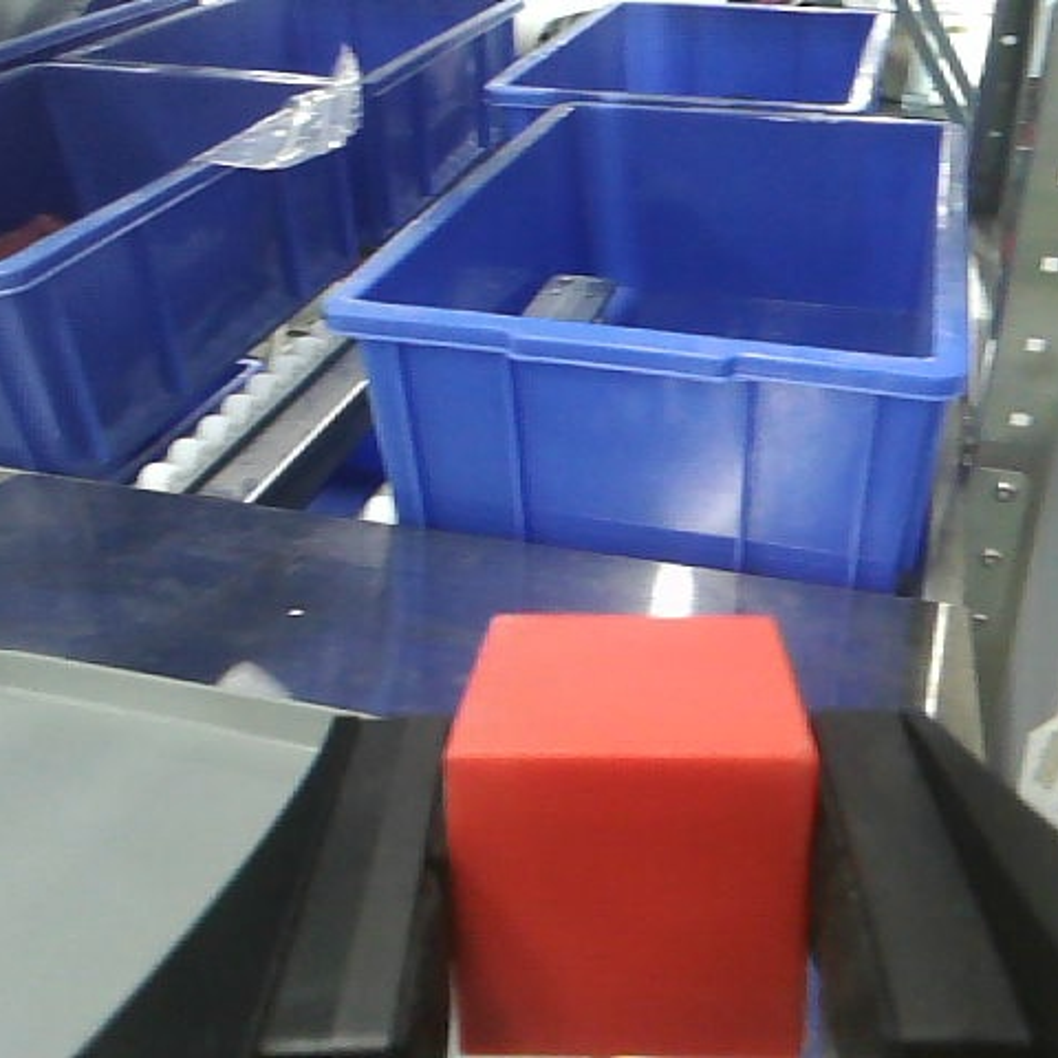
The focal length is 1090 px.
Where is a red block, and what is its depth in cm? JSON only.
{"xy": [635, 803], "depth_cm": 9.5}
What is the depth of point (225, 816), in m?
0.442
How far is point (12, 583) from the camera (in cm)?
59.7
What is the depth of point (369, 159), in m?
1.073
